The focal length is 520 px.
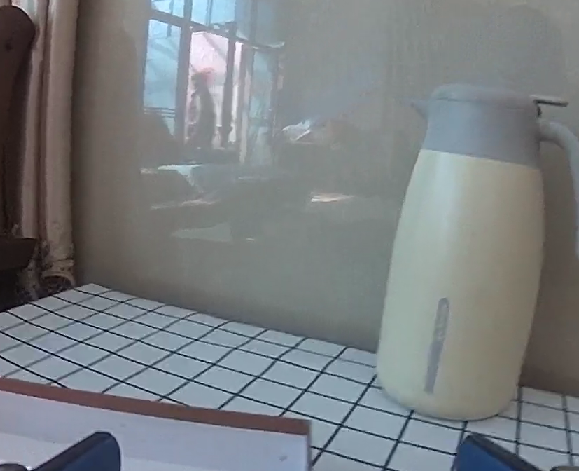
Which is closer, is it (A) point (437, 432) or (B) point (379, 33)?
(A) point (437, 432)

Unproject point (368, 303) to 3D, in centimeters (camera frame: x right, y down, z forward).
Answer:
(8.7, 7.3, 56.8)

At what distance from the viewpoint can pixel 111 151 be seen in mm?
699

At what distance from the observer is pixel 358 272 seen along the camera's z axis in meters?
0.57

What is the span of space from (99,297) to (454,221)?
0.46 meters

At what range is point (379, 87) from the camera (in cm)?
53.9

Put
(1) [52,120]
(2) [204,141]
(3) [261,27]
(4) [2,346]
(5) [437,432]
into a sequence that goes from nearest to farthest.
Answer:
1. (5) [437,432]
2. (4) [2,346]
3. (3) [261,27]
4. (2) [204,141]
5. (1) [52,120]

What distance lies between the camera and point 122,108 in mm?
683

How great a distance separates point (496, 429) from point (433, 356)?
8.9 centimetres

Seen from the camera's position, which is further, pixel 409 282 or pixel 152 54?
pixel 152 54

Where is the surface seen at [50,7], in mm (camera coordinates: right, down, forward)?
(-341, -344, 656)

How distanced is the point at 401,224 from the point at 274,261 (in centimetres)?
21.4

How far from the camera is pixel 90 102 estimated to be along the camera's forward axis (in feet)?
2.32

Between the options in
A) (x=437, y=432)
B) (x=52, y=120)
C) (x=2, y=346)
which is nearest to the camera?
(x=437, y=432)

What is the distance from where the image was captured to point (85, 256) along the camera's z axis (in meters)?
0.74

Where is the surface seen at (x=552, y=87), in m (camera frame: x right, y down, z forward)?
(0.259, -0.155, 0.462)

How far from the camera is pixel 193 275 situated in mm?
663

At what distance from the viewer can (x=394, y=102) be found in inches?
21.03

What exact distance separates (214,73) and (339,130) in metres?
0.18

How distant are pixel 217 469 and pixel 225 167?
1.283 ft

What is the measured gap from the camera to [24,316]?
1.829ft

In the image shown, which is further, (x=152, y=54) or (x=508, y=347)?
(x=152, y=54)

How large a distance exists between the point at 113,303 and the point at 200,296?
0.367 feet
